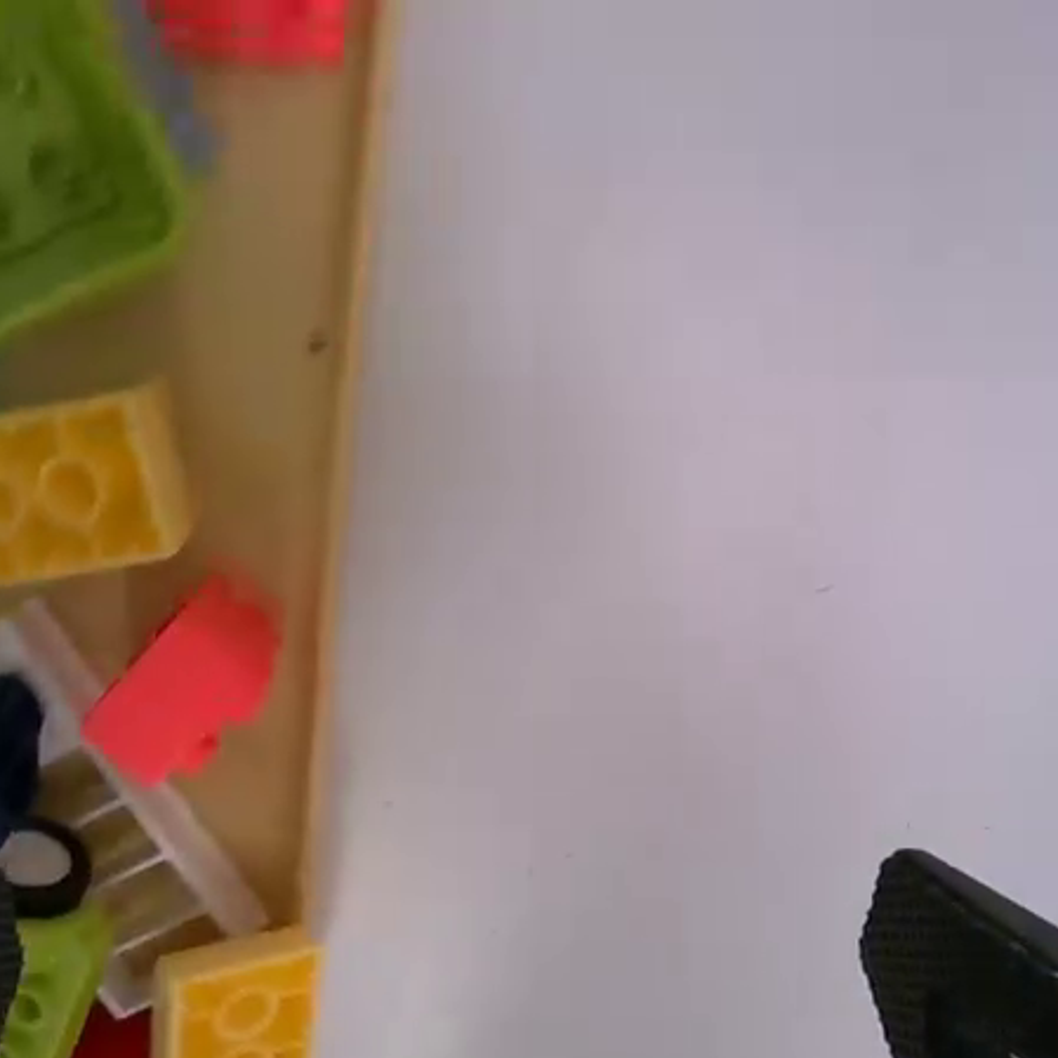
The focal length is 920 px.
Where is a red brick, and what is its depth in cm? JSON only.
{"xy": [189, 679], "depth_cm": 17.4}
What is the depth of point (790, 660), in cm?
20.7
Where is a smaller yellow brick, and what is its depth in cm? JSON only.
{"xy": [236, 1028], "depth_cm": 19.7}
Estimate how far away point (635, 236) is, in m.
0.181
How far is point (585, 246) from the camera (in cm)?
18.2
